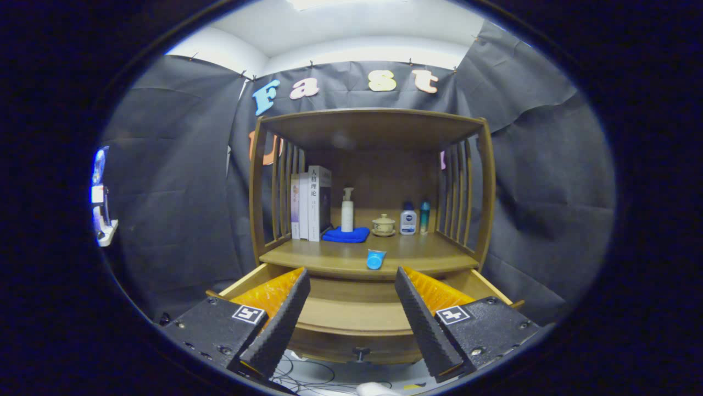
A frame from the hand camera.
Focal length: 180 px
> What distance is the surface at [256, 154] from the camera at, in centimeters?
approx. 35.1 centimeters
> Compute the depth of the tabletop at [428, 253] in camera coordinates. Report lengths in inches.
approx. 17.1 inches
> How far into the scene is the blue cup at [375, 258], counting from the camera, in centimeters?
approx. 34.7 centimeters
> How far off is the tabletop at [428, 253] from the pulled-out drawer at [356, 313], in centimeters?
approx. 25.9 centimeters
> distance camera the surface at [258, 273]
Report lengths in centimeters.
approx. 33.1 centimeters
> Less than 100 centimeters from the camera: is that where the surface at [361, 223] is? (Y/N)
Y
